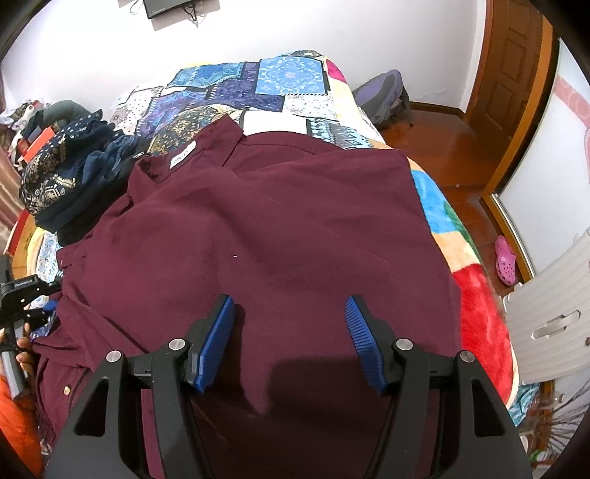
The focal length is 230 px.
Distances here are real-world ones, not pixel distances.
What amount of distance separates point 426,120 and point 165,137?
5.727 ft

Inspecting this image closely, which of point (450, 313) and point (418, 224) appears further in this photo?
point (418, 224)

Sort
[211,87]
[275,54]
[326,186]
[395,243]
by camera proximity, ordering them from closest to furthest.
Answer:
[395,243]
[326,186]
[211,87]
[275,54]

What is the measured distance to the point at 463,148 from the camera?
3.634 feet

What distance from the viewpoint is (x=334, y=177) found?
0.181m

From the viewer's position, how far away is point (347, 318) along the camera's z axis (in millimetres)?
113

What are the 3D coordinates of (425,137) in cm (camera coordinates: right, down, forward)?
(90.2, -70.2, 117.2)

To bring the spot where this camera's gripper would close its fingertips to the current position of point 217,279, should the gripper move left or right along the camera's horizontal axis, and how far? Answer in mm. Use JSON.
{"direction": "left", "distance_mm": 43}

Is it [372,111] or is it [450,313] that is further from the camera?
[372,111]

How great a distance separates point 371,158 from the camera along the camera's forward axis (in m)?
0.192

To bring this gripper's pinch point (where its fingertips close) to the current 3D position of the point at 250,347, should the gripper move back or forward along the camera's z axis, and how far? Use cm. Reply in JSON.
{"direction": "back", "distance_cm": 2.0}

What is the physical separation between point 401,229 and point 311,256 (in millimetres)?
76

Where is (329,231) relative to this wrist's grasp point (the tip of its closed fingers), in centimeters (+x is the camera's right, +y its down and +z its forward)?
(2.5, -4.5, 1.3)

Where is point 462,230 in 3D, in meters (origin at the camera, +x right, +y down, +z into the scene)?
(0.193, -0.015, 0.196)

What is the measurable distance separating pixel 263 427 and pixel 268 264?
0.304 ft

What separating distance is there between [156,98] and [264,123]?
1.661 ft

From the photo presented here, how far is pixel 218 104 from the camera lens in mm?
367

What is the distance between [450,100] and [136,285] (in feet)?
7.427

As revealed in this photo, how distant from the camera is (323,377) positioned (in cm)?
9.9

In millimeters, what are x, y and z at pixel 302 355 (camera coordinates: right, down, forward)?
(8, 57, 106)

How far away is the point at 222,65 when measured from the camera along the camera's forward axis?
546mm

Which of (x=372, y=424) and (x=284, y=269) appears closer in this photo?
(x=372, y=424)

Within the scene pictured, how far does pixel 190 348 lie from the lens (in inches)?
2.82

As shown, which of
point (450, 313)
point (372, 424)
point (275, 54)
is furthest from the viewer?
point (275, 54)

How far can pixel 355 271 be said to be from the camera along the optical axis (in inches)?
5.07

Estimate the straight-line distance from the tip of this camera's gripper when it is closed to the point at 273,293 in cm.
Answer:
1.3

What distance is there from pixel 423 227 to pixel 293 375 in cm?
14.3
